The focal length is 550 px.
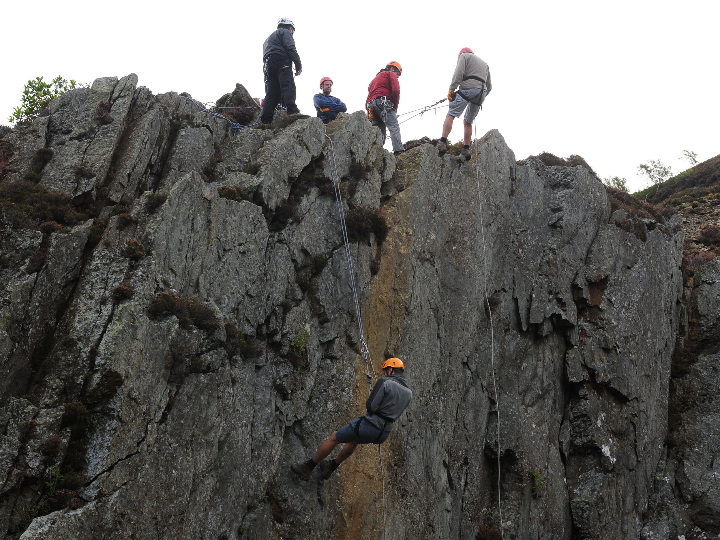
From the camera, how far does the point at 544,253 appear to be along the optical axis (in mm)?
23453

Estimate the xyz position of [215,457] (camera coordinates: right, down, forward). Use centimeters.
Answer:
(-317, 411, 1205)

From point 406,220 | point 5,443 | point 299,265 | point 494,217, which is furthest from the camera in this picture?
point 494,217

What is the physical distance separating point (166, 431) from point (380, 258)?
859 centimetres

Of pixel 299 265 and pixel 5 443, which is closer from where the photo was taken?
pixel 5 443

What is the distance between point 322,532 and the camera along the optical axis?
13602mm

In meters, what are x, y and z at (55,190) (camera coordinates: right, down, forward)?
(-7.57, -1.98, 13.67)

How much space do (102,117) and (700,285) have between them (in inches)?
1169

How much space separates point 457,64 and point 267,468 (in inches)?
599

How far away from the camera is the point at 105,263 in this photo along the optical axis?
470 inches

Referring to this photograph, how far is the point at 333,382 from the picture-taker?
1512 centimetres

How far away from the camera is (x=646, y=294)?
25562 mm

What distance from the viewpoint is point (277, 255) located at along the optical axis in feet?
49.1

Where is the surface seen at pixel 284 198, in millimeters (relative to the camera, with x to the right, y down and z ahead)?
(-2161, -2062, 15758)

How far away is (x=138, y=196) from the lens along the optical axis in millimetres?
14625

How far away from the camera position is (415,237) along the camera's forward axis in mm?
18594

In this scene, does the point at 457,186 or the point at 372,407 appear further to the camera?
the point at 457,186

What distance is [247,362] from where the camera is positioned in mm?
13422

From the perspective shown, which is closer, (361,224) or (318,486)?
(318,486)

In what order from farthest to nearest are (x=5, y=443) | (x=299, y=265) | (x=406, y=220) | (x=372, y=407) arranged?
(x=406, y=220), (x=299, y=265), (x=372, y=407), (x=5, y=443)

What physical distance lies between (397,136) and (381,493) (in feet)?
42.6

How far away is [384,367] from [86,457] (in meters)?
6.73

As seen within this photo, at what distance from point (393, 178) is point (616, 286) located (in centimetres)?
1185
